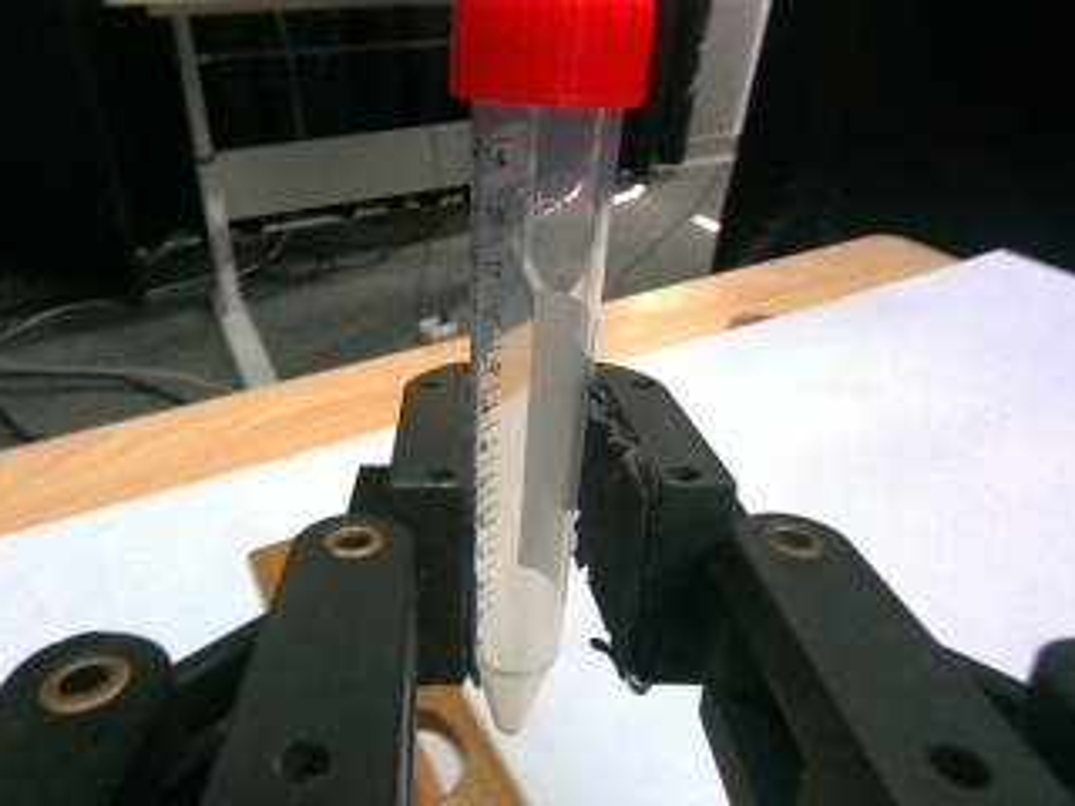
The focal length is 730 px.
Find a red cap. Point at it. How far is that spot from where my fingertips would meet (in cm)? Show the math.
Where the fingertips would meet: pixel (522, 452), depth ≈ 11.4 cm
Red cap: pixel (542, 52), depth ≈ 6.4 cm
Forward = object depth − fingertip depth = 6.4 − 11.4 = -5.0 cm
Right of the fingertips ≈ -0.2 cm
Down from the fingertips ≈ -3.8 cm
Total distance = √(forward² + right² + down²) = √((-5.0)² + (-0.2)² + (-3.8)²) = 6.3 cm
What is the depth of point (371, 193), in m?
1.77
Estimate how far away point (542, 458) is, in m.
0.09
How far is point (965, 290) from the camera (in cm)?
53.6
